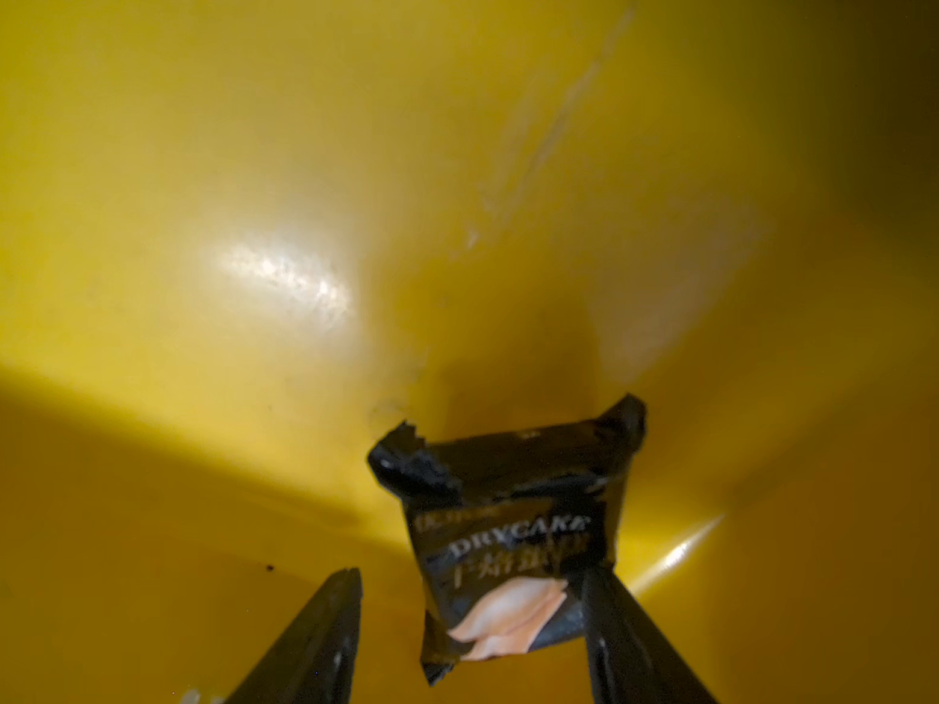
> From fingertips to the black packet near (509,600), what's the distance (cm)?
0.8 centimeters
